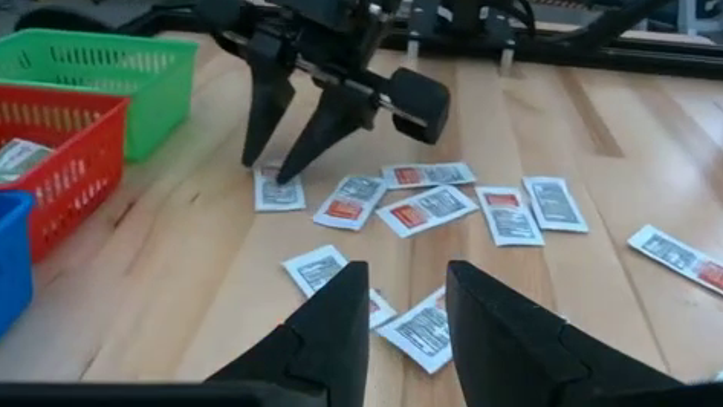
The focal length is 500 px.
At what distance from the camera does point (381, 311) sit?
0.246 meters

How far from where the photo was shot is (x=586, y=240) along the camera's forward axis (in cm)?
30.2

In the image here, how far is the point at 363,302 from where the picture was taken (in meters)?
0.085

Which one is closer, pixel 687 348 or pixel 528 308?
pixel 528 308

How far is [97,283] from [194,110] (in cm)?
20.8

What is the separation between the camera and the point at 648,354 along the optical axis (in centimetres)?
23.2

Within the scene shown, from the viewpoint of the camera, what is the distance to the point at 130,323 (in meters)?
0.235

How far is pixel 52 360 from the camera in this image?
0.710 ft

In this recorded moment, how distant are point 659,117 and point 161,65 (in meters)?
0.449

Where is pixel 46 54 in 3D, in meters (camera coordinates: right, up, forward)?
(-0.265, 0.126, 0.415)

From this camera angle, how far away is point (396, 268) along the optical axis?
0.900 feet

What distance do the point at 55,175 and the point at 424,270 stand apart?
19.9 cm

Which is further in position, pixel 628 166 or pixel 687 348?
pixel 628 166

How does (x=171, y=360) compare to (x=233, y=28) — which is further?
(x=233, y=28)

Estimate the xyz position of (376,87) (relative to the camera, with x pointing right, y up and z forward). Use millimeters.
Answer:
(10, 72, 309)

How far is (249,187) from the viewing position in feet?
1.093

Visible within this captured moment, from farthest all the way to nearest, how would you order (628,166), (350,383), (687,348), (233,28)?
1. (628,166)
2. (233,28)
3. (687,348)
4. (350,383)

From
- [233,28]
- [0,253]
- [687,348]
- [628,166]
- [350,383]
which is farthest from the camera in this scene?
[628,166]

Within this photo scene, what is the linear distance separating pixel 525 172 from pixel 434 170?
0.226 feet

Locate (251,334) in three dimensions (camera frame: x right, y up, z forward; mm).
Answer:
(-52, -61, 233)

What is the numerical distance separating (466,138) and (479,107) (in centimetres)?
6.8

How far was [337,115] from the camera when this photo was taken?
32.7 centimetres

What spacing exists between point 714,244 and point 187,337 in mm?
312
